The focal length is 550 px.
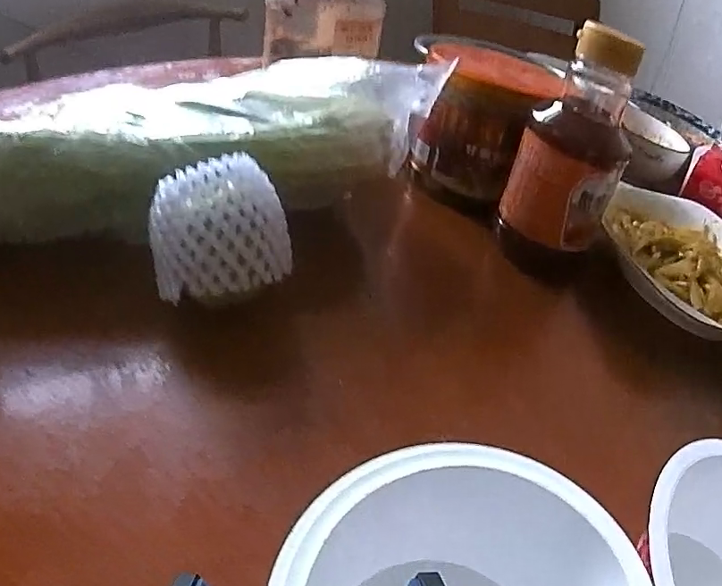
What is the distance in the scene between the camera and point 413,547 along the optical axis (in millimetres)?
158

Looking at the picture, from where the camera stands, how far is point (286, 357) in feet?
0.771

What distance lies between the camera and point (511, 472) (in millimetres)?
145

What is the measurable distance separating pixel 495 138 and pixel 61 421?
281 mm

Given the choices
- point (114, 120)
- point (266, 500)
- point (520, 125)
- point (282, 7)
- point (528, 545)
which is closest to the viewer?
point (528, 545)

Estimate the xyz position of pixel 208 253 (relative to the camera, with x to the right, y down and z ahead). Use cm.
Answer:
(-6.1, -1.8, 21.8)

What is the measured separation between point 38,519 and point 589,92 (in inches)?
12.64

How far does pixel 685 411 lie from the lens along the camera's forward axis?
0.844 ft

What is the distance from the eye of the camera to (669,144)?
18.37 inches

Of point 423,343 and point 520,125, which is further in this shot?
point 520,125

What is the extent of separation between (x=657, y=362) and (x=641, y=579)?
18.6cm

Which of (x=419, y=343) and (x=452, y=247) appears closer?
(x=419, y=343)

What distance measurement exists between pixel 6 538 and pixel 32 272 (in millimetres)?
153

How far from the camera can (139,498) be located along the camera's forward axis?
173mm

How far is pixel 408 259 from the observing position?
0.999ft

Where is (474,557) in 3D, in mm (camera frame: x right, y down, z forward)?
(39, 83, 160)

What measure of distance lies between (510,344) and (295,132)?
0.147m

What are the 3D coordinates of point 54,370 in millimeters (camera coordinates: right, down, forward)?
(-132, 27, 211)

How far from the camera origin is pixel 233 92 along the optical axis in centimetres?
28.2

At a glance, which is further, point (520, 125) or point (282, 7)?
point (282, 7)

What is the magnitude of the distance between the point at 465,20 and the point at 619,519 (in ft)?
3.603

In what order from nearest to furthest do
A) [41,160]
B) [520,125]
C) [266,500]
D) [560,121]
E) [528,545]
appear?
1. [528,545]
2. [266,500]
3. [41,160]
4. [560,121]
5. [520,125]

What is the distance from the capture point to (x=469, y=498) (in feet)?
0.492
